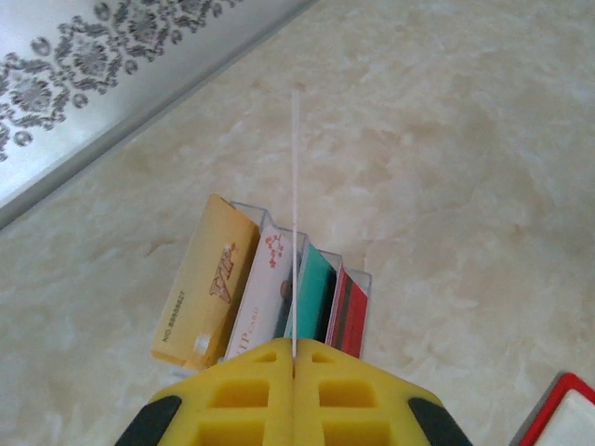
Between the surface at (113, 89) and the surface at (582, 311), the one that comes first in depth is the surface at (582, 311).
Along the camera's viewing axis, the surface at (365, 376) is 0.071 m out.
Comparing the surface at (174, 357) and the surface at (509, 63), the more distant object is the surface at (509, 63).
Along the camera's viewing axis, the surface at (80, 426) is 0.252 m out.
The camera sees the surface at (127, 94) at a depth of 0.374 m.
